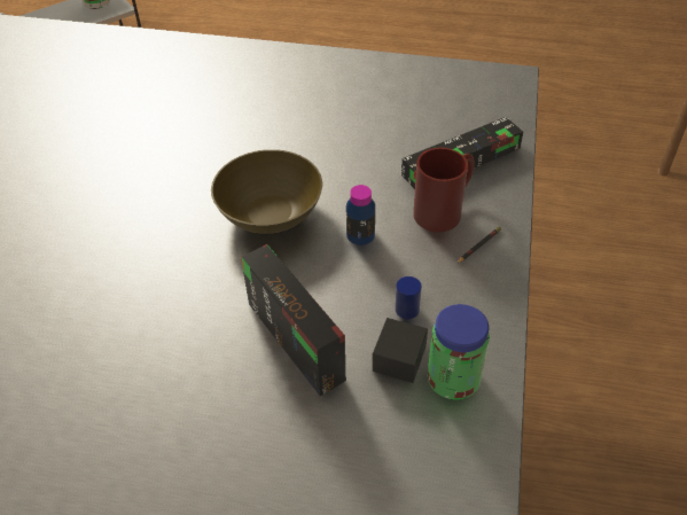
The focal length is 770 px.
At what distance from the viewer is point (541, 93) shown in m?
2.374

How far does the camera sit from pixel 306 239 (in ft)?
3.741

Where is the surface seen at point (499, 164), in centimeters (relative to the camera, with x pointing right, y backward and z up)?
(25.2, -124.5, 15.0)

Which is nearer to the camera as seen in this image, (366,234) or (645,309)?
(366,234)

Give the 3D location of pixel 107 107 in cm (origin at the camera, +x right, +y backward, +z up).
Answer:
(-41.7, -136.4, 26.5)

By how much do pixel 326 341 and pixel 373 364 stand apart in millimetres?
100

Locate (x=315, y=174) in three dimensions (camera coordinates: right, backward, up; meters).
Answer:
(-0.041, -1.161, 0.124)

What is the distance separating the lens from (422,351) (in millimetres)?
982

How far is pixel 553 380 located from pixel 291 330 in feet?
3.023

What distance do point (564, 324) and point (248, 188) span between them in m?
0.916

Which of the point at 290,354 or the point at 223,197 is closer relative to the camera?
the point at 290,354

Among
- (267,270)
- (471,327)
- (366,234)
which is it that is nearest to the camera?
(471,327)

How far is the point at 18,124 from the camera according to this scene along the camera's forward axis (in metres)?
1.335

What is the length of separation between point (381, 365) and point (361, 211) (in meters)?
0.233

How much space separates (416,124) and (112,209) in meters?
0.520

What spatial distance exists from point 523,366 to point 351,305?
9.50 inches

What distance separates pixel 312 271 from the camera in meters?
1.098

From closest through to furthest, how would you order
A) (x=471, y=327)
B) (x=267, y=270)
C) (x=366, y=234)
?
(x=471, y=327), (x=267, y=270), (x=366, y=234)

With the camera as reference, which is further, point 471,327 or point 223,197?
point 223,197

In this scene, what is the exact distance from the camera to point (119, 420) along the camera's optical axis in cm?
94.1

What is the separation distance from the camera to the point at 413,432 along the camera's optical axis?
0.923 m

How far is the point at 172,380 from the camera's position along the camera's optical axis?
3.211ft

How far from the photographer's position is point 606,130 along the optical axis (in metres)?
2.249
